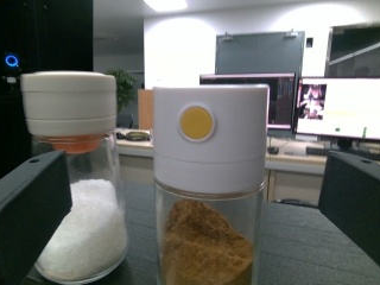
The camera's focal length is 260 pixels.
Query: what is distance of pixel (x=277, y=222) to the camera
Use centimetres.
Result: 27.3 centimetres
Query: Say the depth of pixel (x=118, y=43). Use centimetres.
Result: 408.3 centimetres
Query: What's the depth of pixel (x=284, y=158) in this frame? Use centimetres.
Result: 139.8 centimetres
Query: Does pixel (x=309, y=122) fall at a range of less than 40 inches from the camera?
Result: no
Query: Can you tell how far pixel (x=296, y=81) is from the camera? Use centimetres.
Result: 160.7 centimetres
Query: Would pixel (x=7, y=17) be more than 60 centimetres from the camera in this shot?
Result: yes
